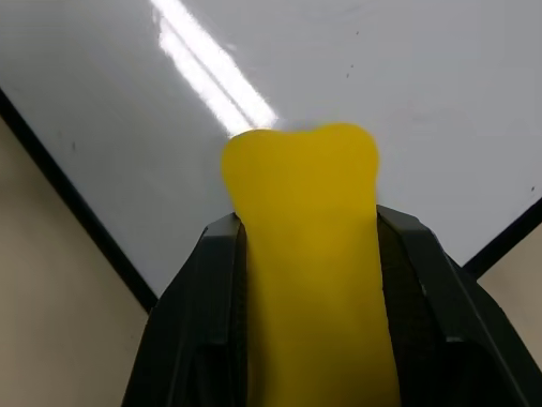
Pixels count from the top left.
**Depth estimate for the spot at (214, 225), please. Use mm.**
I'd estimate 91 millimeters.

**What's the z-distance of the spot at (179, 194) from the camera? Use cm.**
It's 11.4 centimeters away.

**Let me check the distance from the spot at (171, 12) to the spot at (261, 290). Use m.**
They're about 0.087 meters apart.

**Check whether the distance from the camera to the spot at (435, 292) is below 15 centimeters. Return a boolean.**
true

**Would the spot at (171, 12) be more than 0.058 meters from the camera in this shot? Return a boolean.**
true

